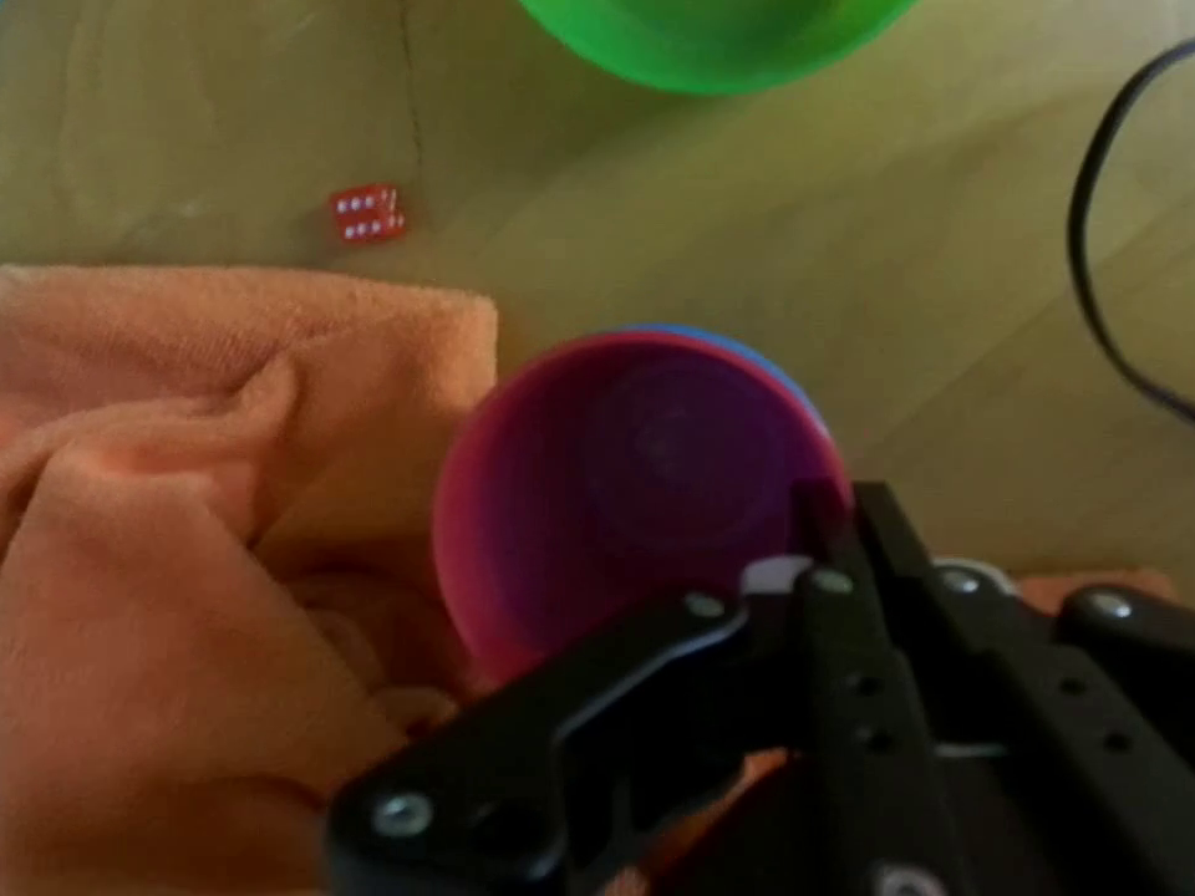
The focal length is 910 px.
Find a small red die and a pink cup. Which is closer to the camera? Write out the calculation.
Small red die: pixel (369, 215), depth ≈ 25.8 cm
Pink cup: pixel (629, 462), depth ≈ 21.2 cm
Comparison: 21.2 < 25.8
Answer: pink cup
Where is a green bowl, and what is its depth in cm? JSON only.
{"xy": [679, 45], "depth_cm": 24.7}
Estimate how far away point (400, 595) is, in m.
0.27
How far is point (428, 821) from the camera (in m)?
0.08
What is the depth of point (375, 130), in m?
0.26
